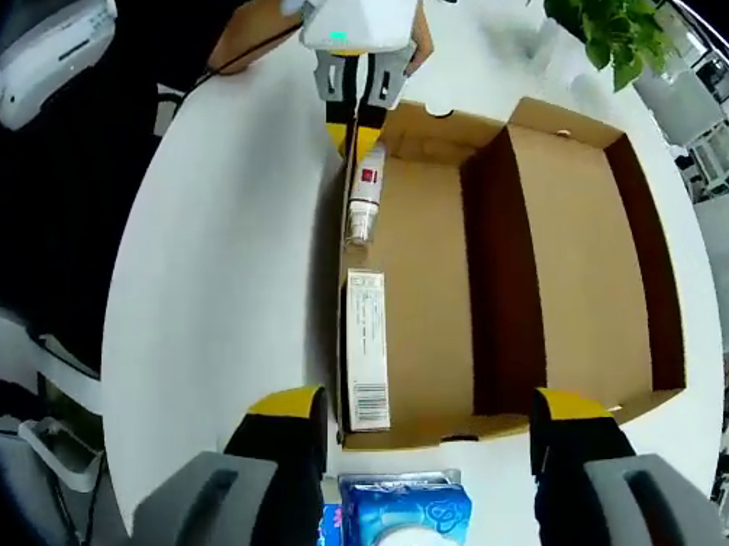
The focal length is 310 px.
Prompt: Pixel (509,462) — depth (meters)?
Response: 0.256 metres

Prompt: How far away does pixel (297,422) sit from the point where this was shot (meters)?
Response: 0.086 metres

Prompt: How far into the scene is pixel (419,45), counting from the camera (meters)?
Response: 0.194 metres

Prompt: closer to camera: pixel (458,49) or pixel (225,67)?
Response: pixel (225,67)

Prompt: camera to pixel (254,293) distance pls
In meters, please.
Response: 0.280 metres

